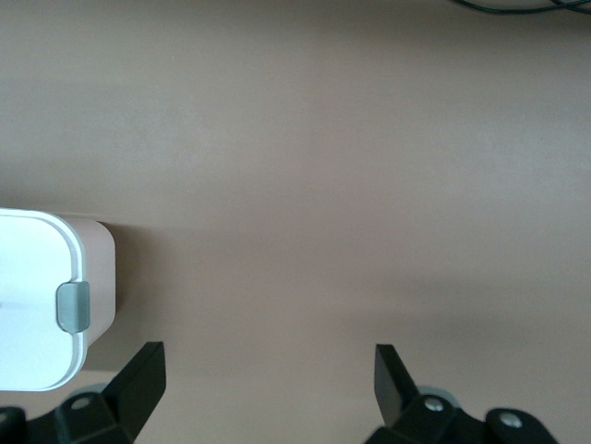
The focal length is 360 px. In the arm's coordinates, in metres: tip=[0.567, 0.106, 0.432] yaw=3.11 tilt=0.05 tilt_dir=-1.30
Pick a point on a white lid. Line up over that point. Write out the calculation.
White lid: at (42, 250)
Going straight down, the gripper lands at: (293, 242)
Error right in the image ≈ -0.313 m
Error up in the image ≈ 0.012 m (as if seen from straight overhead; perspective puts the point's pixel below the landing spot)
Image right, in the arm's axes = (cos(yaw), sin(yaw)) = (cos(3.11), sin(3.11)) = (-1.000, 0.032)
Image up, in the arm's axes = (-sin(yaw), cos(yaw)) = (-0.032, -1.000)
Move = error right · image right + error up · image up = -0.313 · (-1.000, 0.032) + 0.012 · (-0.032, -1.000) = (0.313, -0.022) m
New position = tip + move = (0.567, 0.106) + (0.313, -0.022) = (0.880, 0.084) m
Length of the move = √(0.313² + (-0.022)²) = 0.314 m
Already lined up (within 0.02 m)? 0.314 ≥ 0.02, so no
